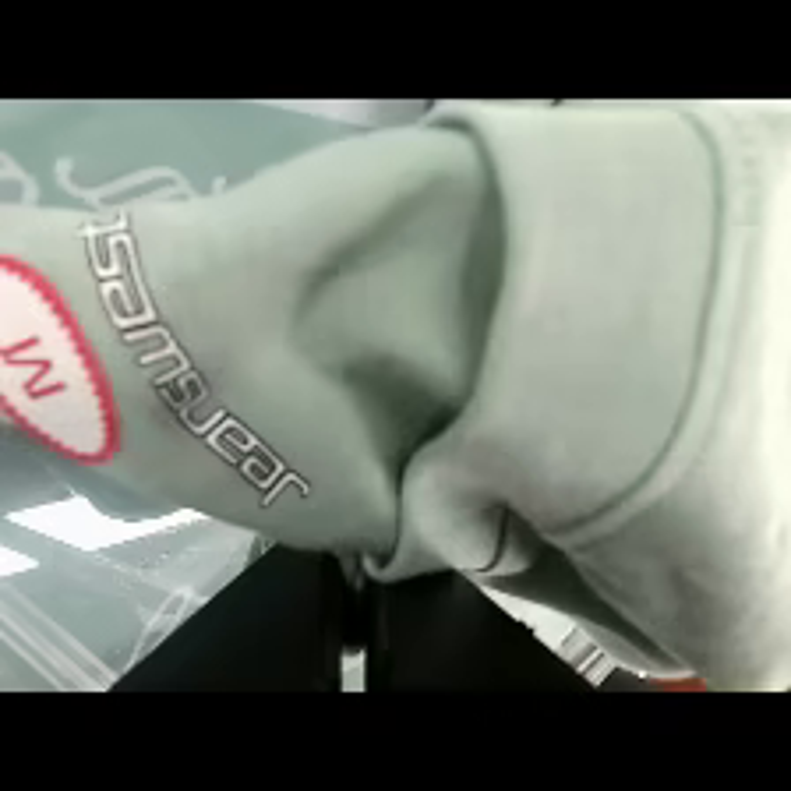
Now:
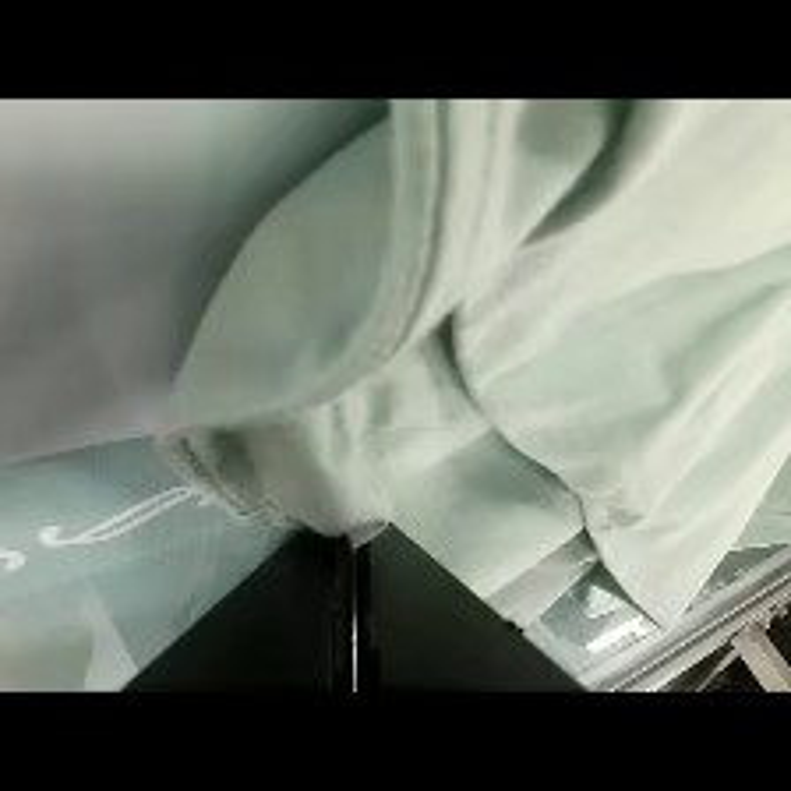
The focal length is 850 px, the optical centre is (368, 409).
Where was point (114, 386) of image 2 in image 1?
out of view
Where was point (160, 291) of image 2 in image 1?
out of view
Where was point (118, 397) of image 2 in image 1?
out of view
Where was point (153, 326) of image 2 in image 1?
out of view
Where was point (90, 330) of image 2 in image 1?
out of view
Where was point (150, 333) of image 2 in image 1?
out of view
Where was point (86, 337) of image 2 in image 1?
out of view
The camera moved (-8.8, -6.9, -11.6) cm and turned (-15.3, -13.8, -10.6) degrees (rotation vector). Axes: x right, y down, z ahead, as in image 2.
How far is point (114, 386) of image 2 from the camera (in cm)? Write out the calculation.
Same point in image 1: out of view, so can't triangulate
Depth by eye: about 12.9 cm
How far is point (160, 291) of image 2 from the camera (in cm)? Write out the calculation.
Same point in image 1: out of view, so can't triangulate
Depth by eye: about 12.2 cm
